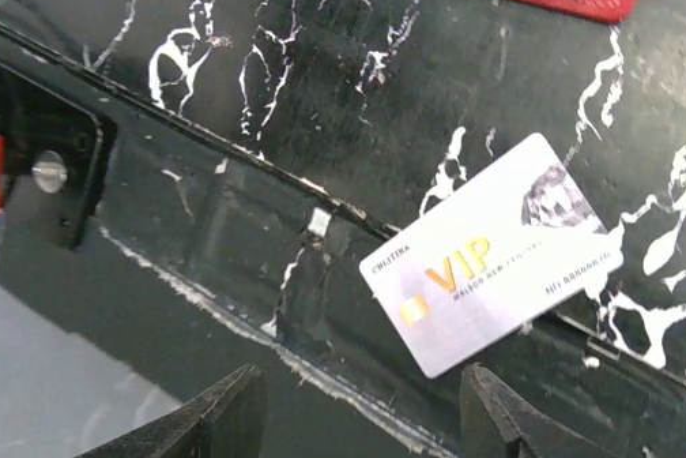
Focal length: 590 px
[request] Compared with the red wallet at (x=603, y=4), does the pale credit card at (x=507, y=250) have more room between it and the photo's bottom edge?
[reply] No
[request] Rotating the image by a full turn, which half holds the pale credit card at (x=507, y=250), left or right?
[reply] Right
